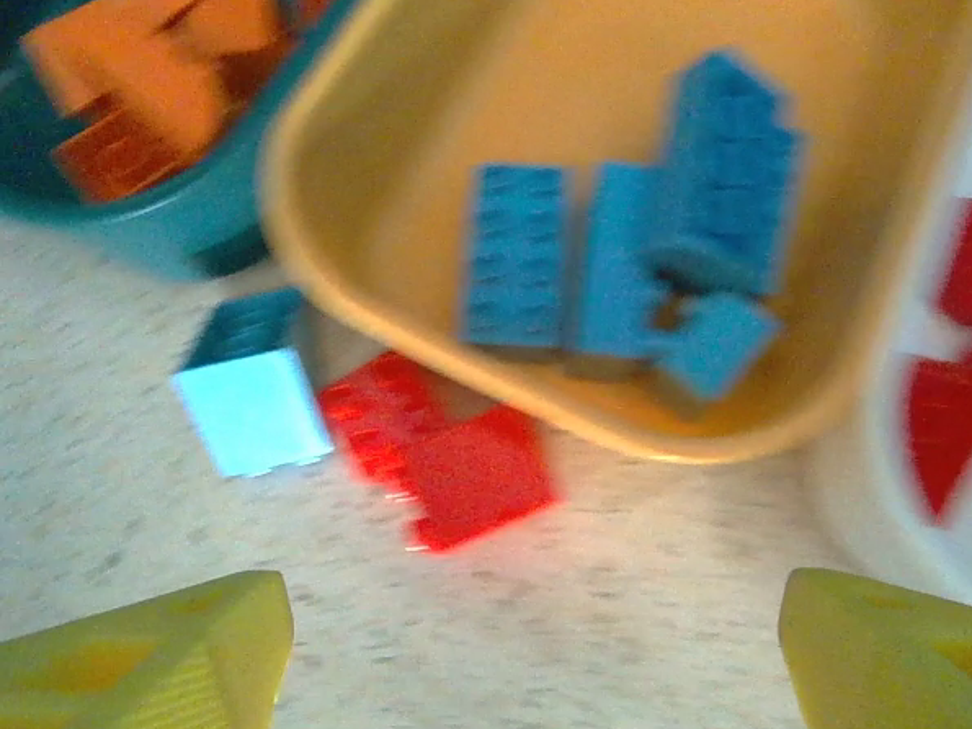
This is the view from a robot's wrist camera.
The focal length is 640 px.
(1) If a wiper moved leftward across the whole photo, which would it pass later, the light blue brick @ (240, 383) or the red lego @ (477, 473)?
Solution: the light blue brick
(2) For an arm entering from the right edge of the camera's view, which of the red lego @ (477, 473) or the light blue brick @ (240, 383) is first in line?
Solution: the red lego
